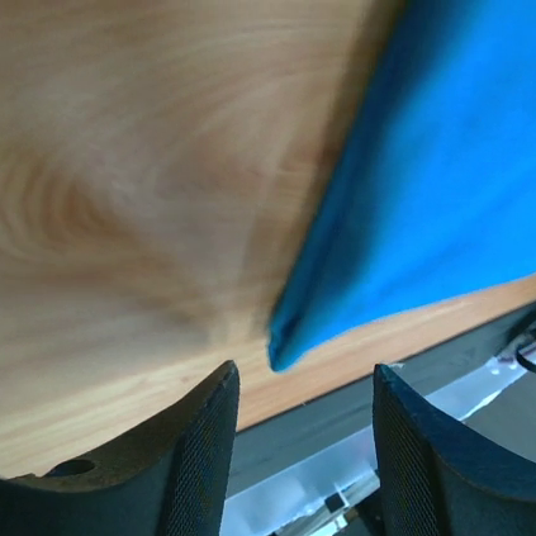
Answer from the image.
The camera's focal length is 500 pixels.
Question: Are my finger tips less than 0.1m off from the teal-blue t-shirt located at [502, 166]?
Answer: yes

